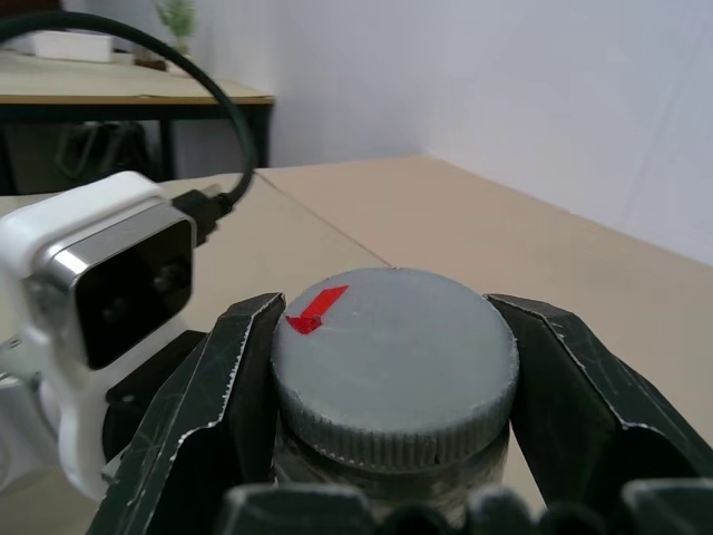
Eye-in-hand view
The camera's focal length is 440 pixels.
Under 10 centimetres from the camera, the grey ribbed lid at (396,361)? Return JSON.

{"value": true}

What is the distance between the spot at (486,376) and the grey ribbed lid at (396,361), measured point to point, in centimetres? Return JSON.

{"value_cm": 1.5}

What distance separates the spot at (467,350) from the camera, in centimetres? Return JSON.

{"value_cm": 7.9}

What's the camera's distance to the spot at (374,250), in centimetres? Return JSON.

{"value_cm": 51.0}

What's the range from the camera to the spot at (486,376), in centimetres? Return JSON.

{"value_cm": 7.4}

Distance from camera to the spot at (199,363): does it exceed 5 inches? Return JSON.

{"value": false}

